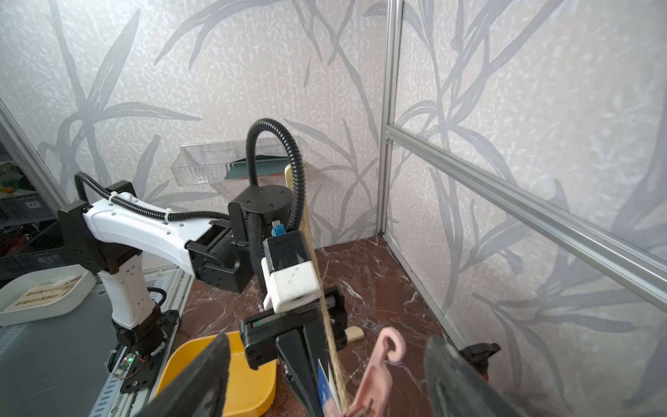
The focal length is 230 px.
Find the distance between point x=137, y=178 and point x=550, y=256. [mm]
about 1013 millimeters

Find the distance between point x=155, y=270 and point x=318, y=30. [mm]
about 927 millimeters

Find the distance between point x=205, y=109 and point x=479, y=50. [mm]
about 673 millimeters

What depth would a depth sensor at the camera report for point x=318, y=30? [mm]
about 639 millimeters

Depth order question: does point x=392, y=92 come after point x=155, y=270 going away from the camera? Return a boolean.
false

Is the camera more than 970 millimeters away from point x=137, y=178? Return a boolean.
false

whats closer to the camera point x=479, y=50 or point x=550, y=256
point x=550, y=256

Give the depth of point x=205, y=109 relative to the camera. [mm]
about 672 millimeters

